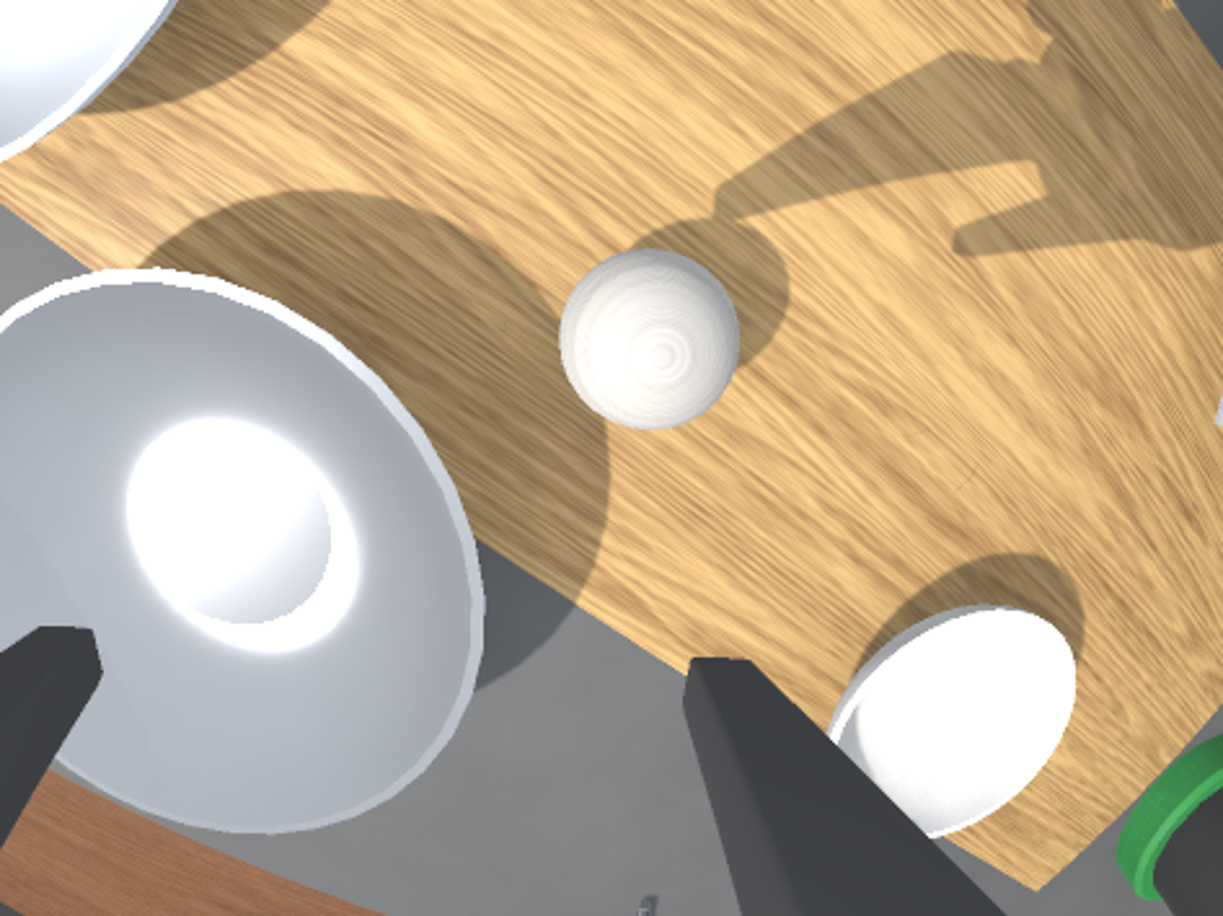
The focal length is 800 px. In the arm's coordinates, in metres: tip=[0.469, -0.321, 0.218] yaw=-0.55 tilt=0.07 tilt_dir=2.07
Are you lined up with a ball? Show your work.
Ball: pixel (650, 340)
Spot straight below the gripper: (481, 373)
Offset right in the picture ≈ 0.038 m
Offset up in the picture ≈ 0.019 m
Picture right, in the arm's axes = (cos(yaw), sin(yaw)) = (cos(-0.55), sin(-0.55)) = (0.853, -0.523)
Picture up, in the arm's axes = (-sin(yaw), cos(yaw)) = (0.523, 0.853)
Move = offset right × picture right + offset up × picture up = 0.038 × (0.853, -0.523) + 0.019 × (0.523, 0.853) = (0.042, -0.004) m
Goal = tip + move = (0.469, -0.321) + (0.042, -0.004) = (0.511, -0.325) m
Distance to move = √(0.042² + (-0.004)²) = 0.042 m
Lined up (within 0.02 m)? 0.042 ≥ 0.02, so no
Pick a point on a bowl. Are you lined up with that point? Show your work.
Bowl: pixel (208, 547)
Spot straight below the gripper: (481, 373)
Offset right in the picture ≈ -0.081 m
Offset up in the picture ≈ -0.055 m
Picture right, in the arm's axes = (cos(yaw), sin(yaw)) = (cos(-0.55), sin(-0.55)) = (0.853, -0.523)
Picture up, in the arm's axes = (-sin(yaw), cos(yaw)) = (0.523, 0.853)
Move = offset right × picture right + offset up × picture up = -0.081 × (0.853, -0.523) + (-0.055) × (0.523, 0.853) = (-0.098, -0.005) m
Goal = tip + move = (0.469, -0.321) + (-0.098, -0.005) = (0.371, -0.326) m
Distance to move = √((-0.098)² + (-0.005)²) = 0.098 m
Lined up (within 0.02 m)? 0.098 ≥ 0.02, so no
